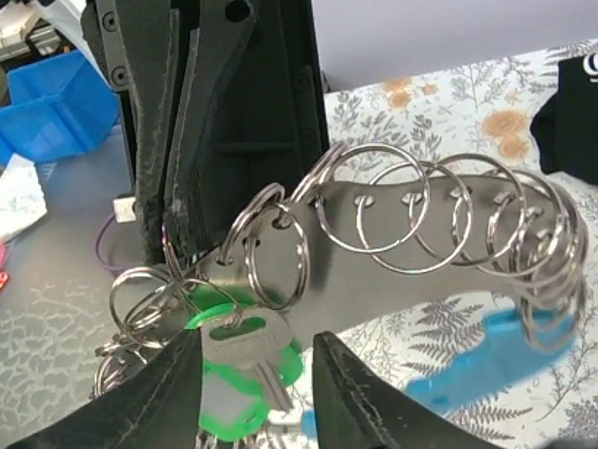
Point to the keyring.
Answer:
(277, 242)

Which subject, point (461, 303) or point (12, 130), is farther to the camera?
point (12, 130)

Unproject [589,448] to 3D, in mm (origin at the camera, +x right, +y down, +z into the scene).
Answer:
(17, 13, 34)

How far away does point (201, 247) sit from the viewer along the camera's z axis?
0.405 ft

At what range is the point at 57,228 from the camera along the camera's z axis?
83.3cm

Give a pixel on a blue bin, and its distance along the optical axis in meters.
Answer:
(43, 125), 0.892 meters

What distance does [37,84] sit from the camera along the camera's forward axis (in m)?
0.981

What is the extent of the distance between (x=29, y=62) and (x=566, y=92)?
4.047 feet

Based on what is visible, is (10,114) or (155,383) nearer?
(155,383)

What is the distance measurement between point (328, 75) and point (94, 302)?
0.460 meters

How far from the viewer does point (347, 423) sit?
86mm

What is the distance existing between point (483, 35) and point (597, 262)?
37.8 cm

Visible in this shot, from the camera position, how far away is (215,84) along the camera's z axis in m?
0.148

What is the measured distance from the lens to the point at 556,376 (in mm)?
463

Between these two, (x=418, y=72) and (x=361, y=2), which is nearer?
(x=361, y=2)

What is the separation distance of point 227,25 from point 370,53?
2.266ft

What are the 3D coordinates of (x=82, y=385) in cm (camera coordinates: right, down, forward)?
(-24.5, 18.1, 61.9)

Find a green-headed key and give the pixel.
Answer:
[252, 351]

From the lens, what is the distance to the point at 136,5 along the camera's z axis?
171 mm

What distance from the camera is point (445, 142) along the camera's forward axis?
2.211 feet
